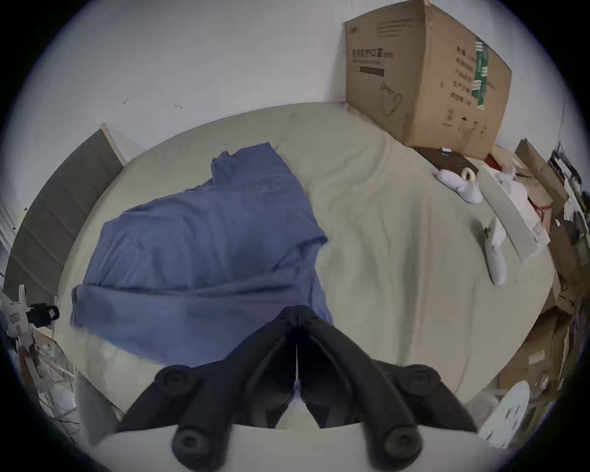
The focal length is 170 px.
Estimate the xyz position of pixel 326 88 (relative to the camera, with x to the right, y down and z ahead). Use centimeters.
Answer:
(16.7, -79.3, 70.6)

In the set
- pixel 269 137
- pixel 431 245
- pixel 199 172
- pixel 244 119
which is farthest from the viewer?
pixel 244 119

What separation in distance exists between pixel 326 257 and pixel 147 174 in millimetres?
719

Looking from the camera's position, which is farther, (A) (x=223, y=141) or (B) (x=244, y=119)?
(B) (x=244, y=119)

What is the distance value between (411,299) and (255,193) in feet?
0.972

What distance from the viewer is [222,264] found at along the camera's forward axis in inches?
9.24

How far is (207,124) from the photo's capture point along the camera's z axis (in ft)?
2.411

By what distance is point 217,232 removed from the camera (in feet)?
0.870

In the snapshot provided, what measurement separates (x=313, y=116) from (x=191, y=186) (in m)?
0.518

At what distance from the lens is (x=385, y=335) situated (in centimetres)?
16.3

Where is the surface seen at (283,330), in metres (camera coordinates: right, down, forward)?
(-0.006, 0.047, 0.079)

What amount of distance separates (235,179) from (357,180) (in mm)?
247

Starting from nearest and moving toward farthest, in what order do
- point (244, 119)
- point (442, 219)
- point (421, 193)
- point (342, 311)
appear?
1. point (342, 311)
2. point (442, 219)
3. point (421, 193)
4. point (244, 119)

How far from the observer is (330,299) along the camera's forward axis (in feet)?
0.651

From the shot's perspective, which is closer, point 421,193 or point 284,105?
point 421,193

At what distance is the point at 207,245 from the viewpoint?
254 mm

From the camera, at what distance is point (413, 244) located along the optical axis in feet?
0.741

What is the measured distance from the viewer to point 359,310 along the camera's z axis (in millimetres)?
186

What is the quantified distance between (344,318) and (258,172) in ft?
0.999

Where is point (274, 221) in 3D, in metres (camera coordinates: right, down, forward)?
(-0.032, -0.024, 0.267)

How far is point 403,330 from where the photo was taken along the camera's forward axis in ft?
0.531

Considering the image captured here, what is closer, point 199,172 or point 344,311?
point 344,311

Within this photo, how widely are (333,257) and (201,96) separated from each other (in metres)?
1.031
